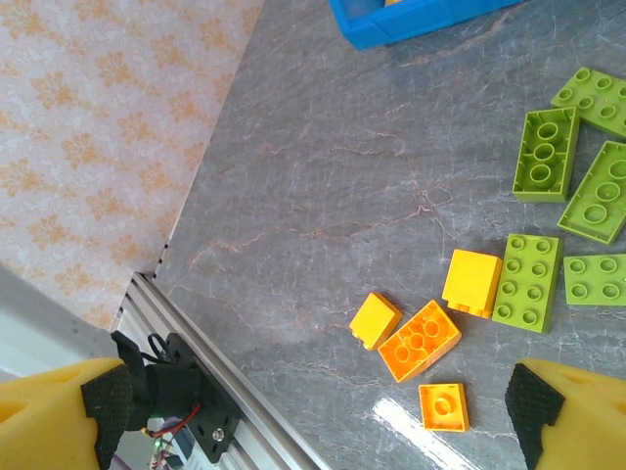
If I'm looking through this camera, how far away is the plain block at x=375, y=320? 33.3 cm
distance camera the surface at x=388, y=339 31.1 cm
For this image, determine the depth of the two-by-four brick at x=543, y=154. 27.6 cm
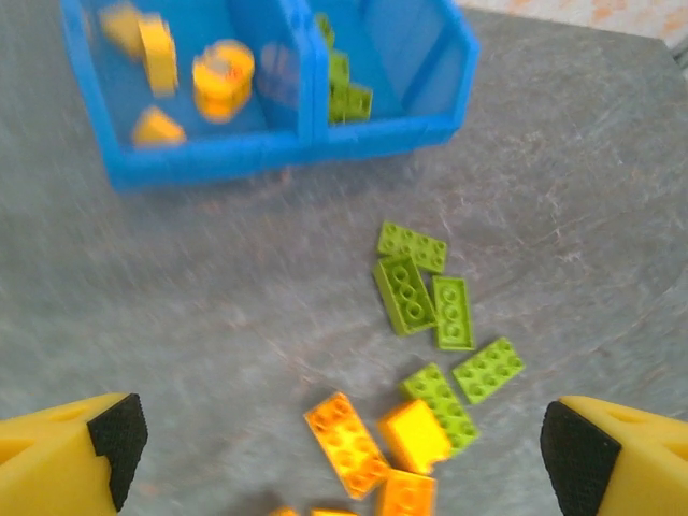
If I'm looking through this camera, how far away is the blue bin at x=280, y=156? 34.5 cm
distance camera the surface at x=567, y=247 44.9 cm
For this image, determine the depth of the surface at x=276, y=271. 34.9 cm
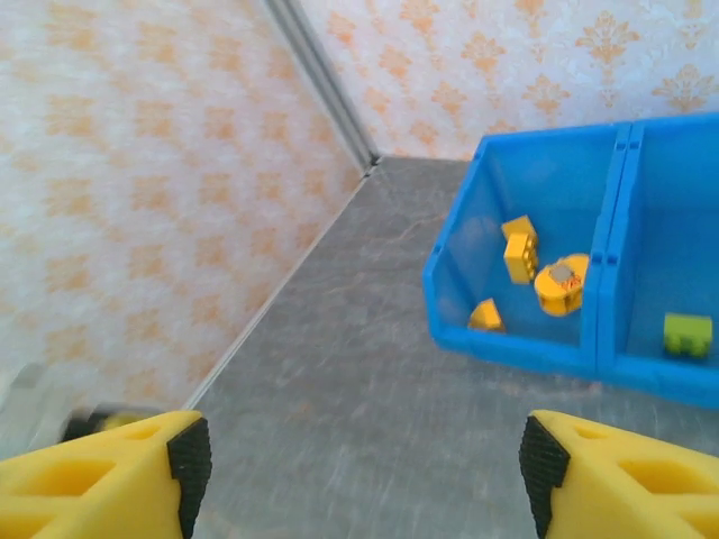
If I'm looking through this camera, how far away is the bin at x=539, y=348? 38.1 cm
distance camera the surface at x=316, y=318 61.3 cm
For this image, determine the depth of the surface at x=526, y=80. 53.1 cm
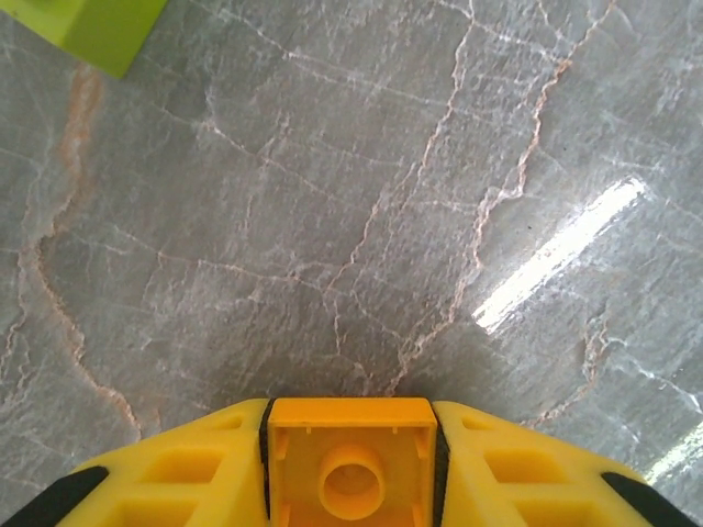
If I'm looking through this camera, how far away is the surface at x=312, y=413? 8.1 cm
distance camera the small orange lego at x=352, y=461 7.8 cm
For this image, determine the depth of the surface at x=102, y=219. 8.8 cm
